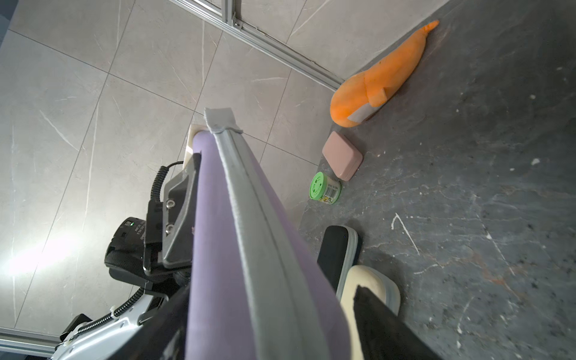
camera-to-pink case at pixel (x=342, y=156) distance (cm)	48.0
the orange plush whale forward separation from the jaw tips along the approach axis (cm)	36.5
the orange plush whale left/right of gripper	right
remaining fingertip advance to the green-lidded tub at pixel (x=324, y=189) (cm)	35.6
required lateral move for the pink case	right
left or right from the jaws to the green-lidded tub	right
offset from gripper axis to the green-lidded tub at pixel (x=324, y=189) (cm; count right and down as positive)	10.7, 14.2
